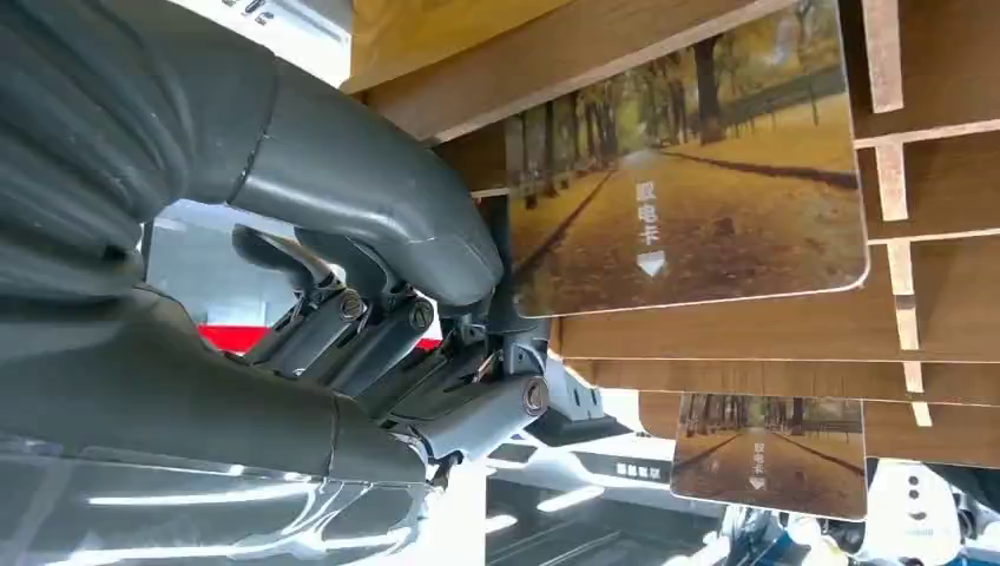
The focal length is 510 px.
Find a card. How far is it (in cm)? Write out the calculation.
Position in the image: (769, 451)
Endpoints: (766, 507), (780, 398)
Apparent size = √((780 - 766)² + (507 - 398)²) = 110 px
Real size ≈ 3.3 cm
Distance = focal length · real size / apparent size = 510 · 3.3 / 110 = 15.3 cm
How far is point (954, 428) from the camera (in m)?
0.153
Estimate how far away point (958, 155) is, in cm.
9.2
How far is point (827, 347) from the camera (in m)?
0.135
